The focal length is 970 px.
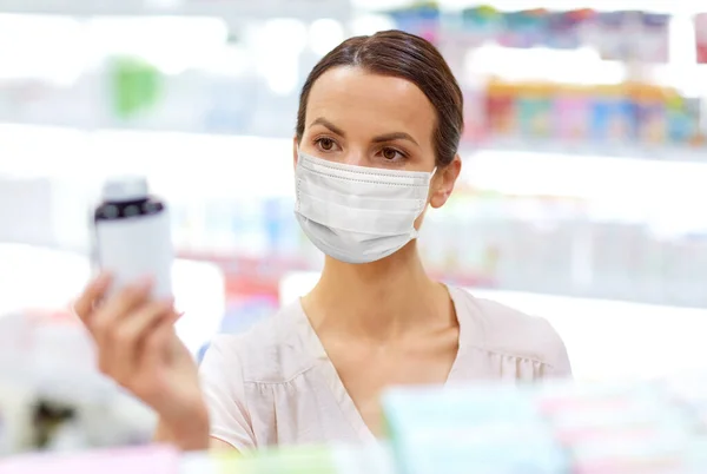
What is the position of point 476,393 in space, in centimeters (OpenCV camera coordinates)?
(9, 11, 70)

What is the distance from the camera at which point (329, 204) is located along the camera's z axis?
1707 mm

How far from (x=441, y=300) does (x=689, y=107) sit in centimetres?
169

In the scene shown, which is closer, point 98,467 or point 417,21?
point 98,467

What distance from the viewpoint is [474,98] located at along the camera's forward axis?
333cm

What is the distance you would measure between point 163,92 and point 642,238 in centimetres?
189

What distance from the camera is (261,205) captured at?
144 inches

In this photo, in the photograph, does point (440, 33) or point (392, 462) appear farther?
point (440, 33)

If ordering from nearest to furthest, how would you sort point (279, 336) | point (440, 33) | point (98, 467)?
point (98, 467)
point (279, 336)
point (440, 33)

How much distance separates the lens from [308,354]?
1710 millimetres

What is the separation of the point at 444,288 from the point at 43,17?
2.72 m

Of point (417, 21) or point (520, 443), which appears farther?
point (417, 21)

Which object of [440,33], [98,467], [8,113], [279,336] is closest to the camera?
[98,467]

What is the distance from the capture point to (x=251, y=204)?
12.0ft

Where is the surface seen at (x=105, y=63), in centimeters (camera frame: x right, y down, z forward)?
(-98, -69, 383)

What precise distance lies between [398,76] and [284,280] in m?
2.24

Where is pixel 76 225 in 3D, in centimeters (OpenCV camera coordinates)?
(-115, -5, 402)

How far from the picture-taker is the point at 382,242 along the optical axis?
5.67ft

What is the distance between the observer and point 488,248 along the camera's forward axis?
3.42 meters

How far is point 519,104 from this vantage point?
3.30 meters

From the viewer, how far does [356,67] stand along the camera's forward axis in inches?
66.7

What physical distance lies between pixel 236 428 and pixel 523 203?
201 centimetres

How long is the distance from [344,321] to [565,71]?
1852mm
